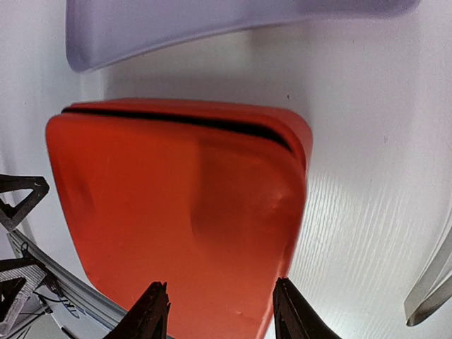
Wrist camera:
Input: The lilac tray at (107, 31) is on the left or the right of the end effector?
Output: left
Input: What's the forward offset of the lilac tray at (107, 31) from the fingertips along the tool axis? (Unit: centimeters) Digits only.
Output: 16.1
